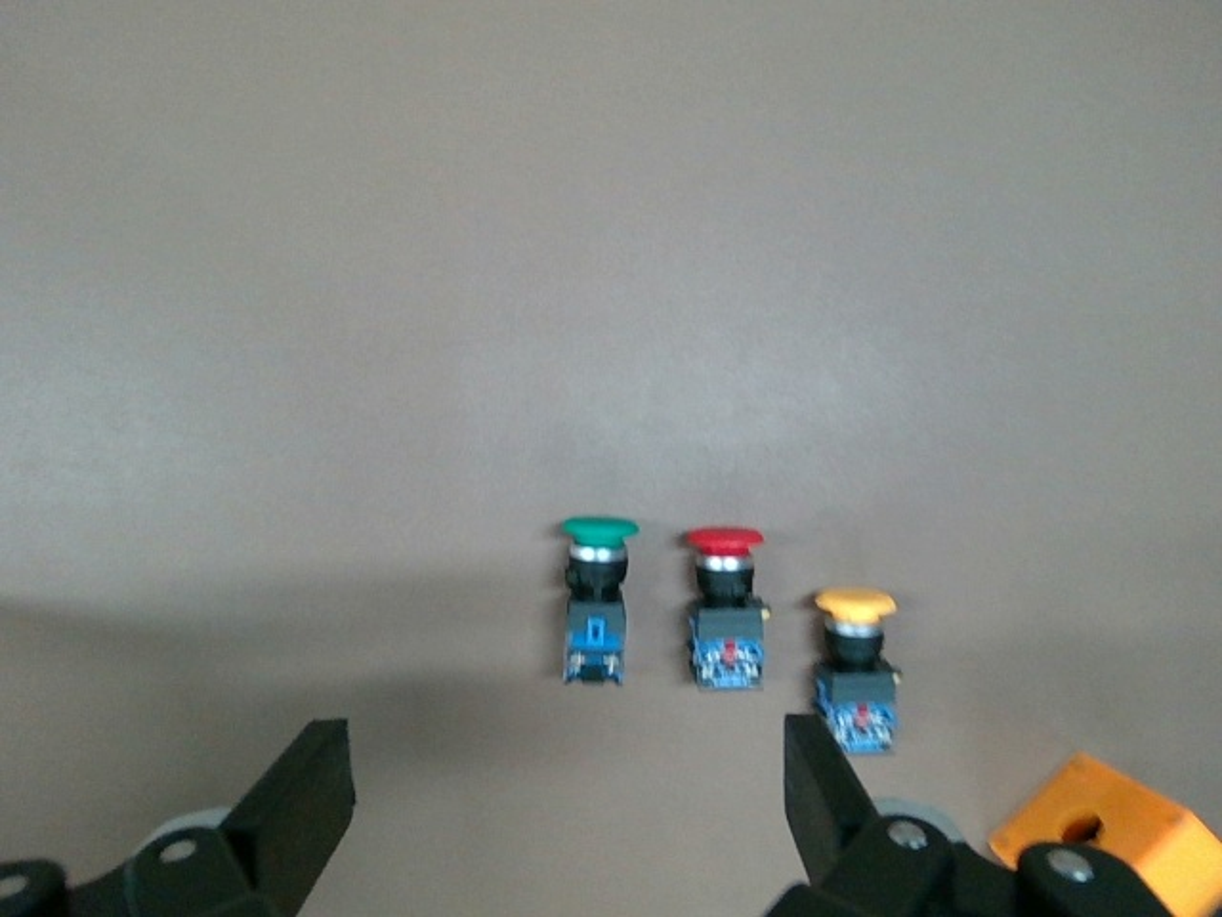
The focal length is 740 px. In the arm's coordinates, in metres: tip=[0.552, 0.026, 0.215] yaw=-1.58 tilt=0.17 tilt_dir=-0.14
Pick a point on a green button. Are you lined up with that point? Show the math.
Green button: pixel (600, 595)
Where the gripper would land: (581, 608)
Offset right in the image ~ 0.009 m
Offset up in the image ~ 0.006 m
Image right, in the arm's axes = (cos(yaw), sin(yaw)) = (cos(-1.58), sin(-1.58)) = (-0.009, -1.000)
Image up, in the arm's axes = (-sin(yaw), cos(yaw)) = (1.000, -0.009)
Move = offset right * image right + offset up * image up = 0.009 * (-0.009, -1.000) + 0.006 * (1.000, -0.009) = (0.006, -0.009) m
Target = tip + move = (0.552, 0.026) + (0.006, -0.009) = (0.558, 0.017) m
Distance to move = sqrt(0.006**2 + (-0.009)**2) = 0.011 m
Lined up (within 0.02 m)? 0.011 < 0.02, so yes
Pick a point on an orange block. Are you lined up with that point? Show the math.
Orange block: pixel (1108, 831)
Where the gripper would land: (581, 608)
Offset right in the image ~ 0.246 m
Offset up in the image ~ -0.108 m
Image right, in the arm's axes = (cos(yaw), sin(yaw)) = (cos(-1.58), sin(-1.58)) = (-0.009, -1.000)
Image up, in the arm's axes = (-sin(yaw), cos(yaw)) = (1.000, -0.009)
Move = offset right * image right + offset up * image up = 0.246 * (-0.009, -1.000) + (-0.108) * (1.000, -0.009) = (-0.110, -0.245) m
Target = tip + move = (0.552, 0.026) + (-0.110, -0.245) = (0.442, -0.219) m
Distance to move = sqrt((-0.110)**2 + (-0.245)**2) = 0.269 m
Lined up (within 0.02 m)? 0.269 >= 0.02, so no
